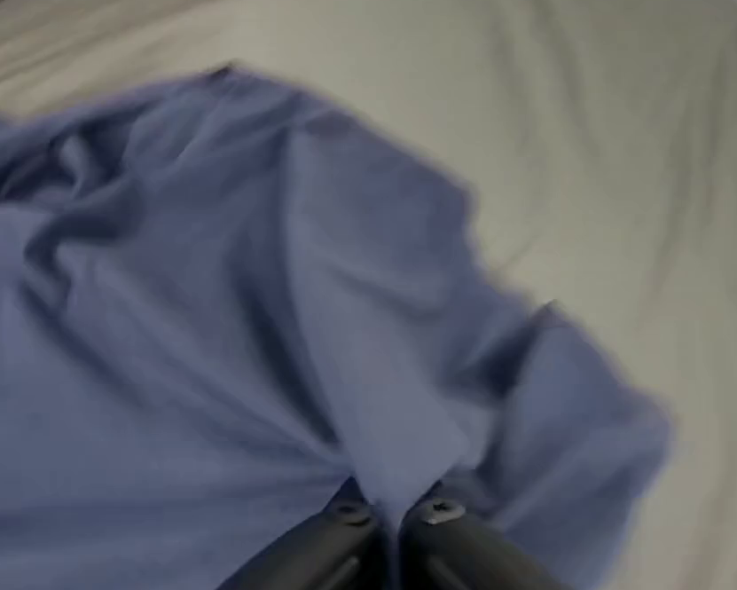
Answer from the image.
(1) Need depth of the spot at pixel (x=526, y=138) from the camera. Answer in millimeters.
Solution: 291
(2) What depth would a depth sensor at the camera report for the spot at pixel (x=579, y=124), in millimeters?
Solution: 309
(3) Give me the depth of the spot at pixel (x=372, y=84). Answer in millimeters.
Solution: 293
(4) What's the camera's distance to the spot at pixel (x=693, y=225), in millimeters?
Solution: 282
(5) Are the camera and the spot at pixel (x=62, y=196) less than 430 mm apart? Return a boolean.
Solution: True
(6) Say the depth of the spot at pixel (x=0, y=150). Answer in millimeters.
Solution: 214
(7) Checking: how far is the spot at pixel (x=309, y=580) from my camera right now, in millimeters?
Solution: 71
